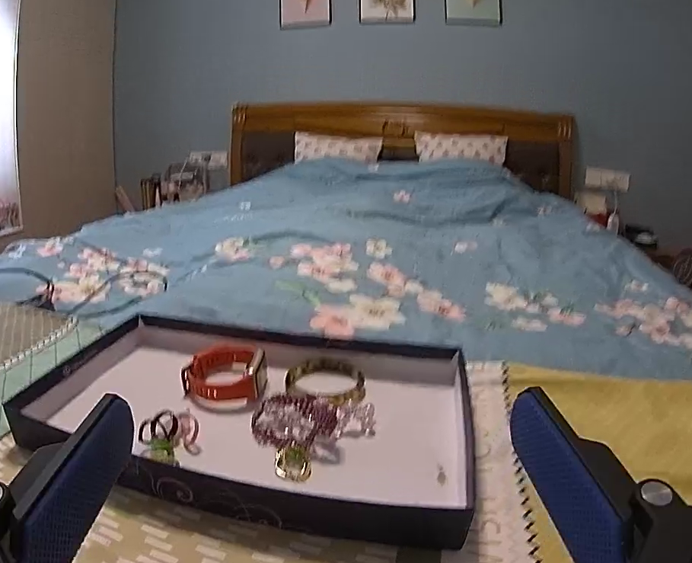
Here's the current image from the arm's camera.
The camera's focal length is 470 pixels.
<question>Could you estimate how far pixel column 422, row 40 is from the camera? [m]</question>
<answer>about 2.162 meters</answer>
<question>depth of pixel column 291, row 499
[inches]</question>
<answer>about 8.4 inches</answer>
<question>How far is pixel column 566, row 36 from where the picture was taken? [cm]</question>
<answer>about 197.0 centimeters</answer>
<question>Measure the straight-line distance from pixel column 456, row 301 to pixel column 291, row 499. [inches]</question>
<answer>about 26.0 inches</answer>
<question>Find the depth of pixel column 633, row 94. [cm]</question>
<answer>about 196.7 centimeters</answer>
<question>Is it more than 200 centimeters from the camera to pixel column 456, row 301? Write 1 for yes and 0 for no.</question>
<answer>0</answer>
